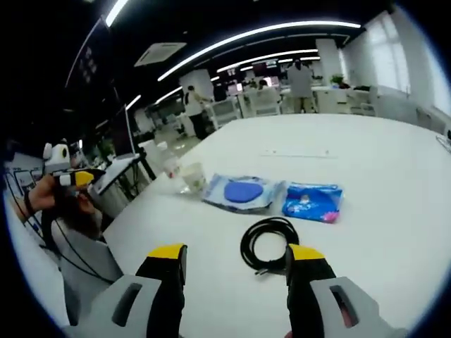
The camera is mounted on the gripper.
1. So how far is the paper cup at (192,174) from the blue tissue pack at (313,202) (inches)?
12.7
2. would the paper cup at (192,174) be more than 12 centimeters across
nope
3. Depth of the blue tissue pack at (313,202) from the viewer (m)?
0.295
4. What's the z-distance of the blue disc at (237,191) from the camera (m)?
0.399
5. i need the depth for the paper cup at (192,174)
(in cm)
41.0
